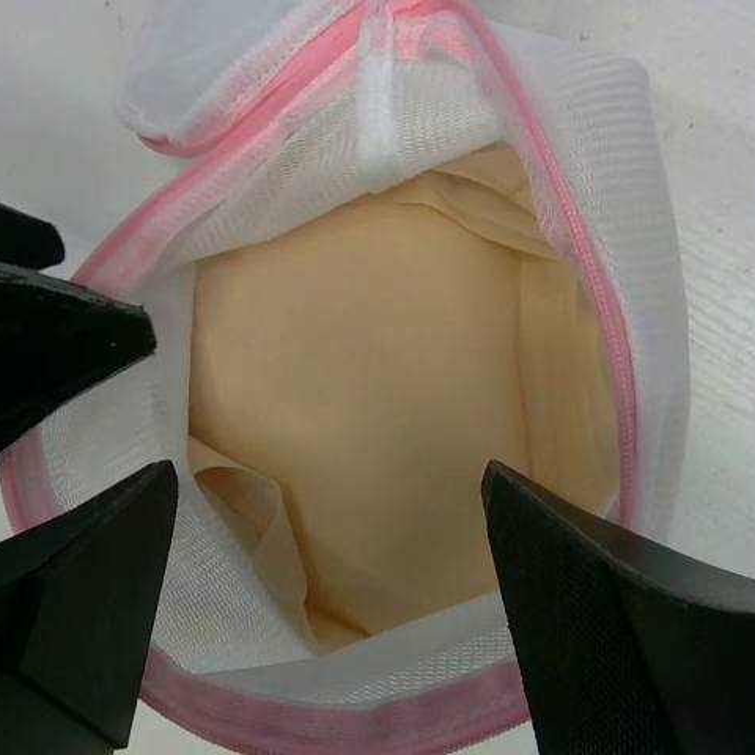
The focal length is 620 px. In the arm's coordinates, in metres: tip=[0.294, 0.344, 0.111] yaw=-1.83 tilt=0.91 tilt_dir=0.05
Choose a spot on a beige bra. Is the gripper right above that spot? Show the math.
Beige bra: at (397, 395)
Spot straight below the gripper: (344, 454)
Error right in the image ≈ 0.013 m
Error up in the image ≈ 0.016 m
Image right, in the arm's axes = (cos(yaw), sin(yaw)) = (cos(-1.83), sin(-1.83)) = (-0.256, -0.967)
Image up, in the arm's axes = (-sin(yaw), cos(yaw)) = (0.967, -0.256)
Move = error right × image right + error up × image up = 0.013 × (-0.256, -0.967) + 0.016 × (0.967, -0.256) = (0.012, -0.017) m
Target = tip + move = (0.294, 0.344) + (0.012, -0.017) = (0.306, 0.327) m
Distance to move = √(0.012² + (-0.017)²) = 0.021 m
Lined up (within 0.02 m)? 0.021 ≥ 0.02, so no
